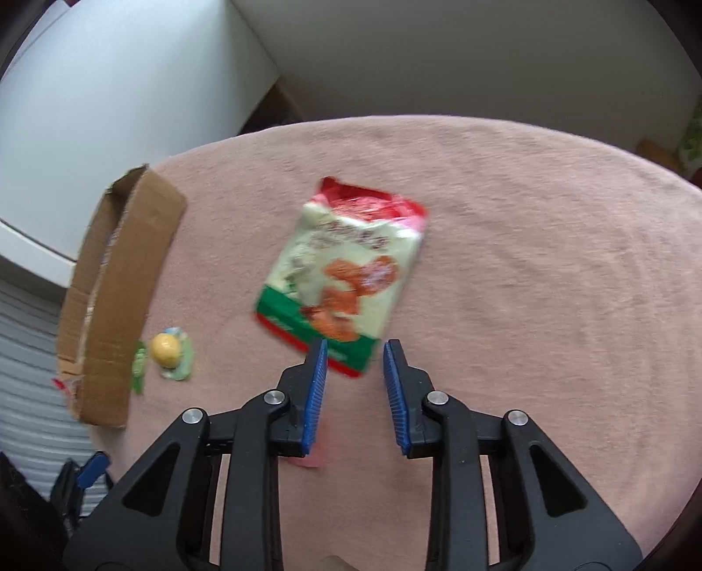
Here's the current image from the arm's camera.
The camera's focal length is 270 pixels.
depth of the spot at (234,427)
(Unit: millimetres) ~70 mm
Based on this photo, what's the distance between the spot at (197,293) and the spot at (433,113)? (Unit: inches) ~25 in
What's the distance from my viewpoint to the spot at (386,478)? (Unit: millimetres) ~101 mm
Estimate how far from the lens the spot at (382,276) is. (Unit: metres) ~0.13 m
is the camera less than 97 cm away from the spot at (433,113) yes
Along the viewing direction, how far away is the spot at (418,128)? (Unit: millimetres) ~161 mm
